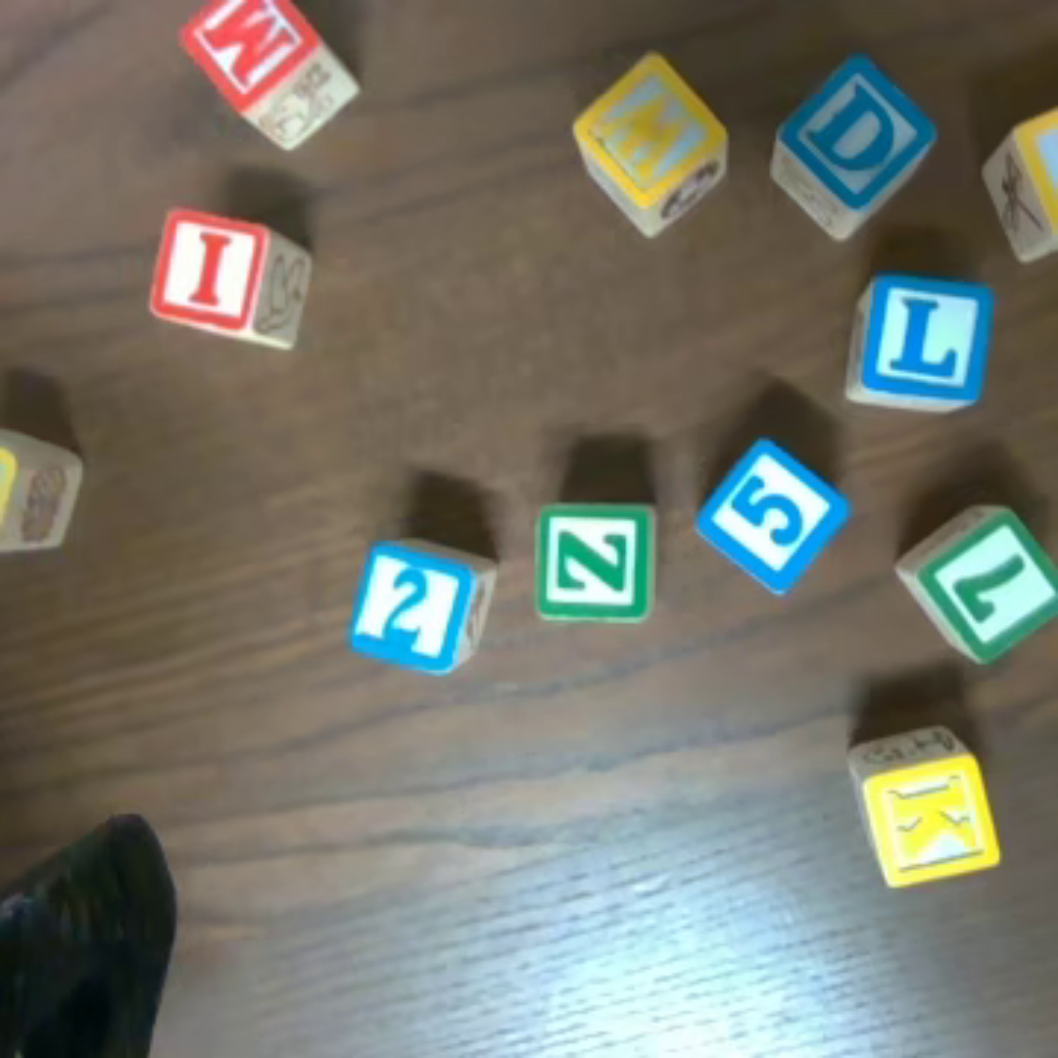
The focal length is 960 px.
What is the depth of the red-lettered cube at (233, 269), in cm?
26.1
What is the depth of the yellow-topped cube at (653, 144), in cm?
24.5
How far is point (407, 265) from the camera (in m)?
0.29
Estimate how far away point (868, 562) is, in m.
0.28
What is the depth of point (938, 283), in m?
0.24
